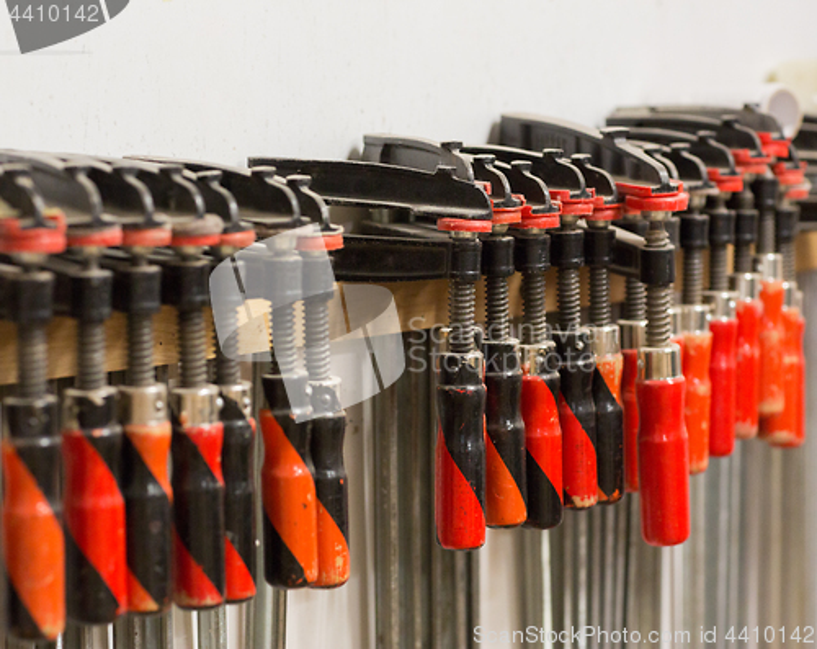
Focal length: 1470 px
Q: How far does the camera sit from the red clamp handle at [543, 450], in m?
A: 0.902
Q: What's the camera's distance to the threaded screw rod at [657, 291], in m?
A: 0.951
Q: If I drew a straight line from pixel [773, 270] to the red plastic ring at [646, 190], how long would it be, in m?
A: 0.231
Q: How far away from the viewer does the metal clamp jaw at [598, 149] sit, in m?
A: 0.999
